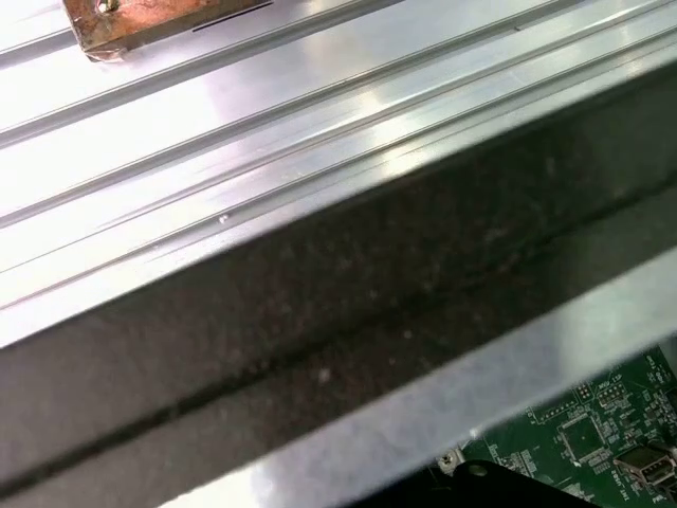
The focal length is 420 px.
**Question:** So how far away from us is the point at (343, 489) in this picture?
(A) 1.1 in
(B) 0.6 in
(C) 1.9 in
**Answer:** A

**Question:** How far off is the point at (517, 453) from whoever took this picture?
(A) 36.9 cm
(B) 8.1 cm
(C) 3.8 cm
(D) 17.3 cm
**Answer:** D

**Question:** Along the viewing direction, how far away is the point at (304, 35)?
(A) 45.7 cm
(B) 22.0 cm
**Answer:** B

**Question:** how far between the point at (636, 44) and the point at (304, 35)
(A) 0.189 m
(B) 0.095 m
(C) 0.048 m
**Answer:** A

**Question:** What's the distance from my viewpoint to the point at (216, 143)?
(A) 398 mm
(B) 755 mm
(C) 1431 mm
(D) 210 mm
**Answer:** D

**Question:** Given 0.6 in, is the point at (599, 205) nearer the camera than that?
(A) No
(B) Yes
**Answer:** A

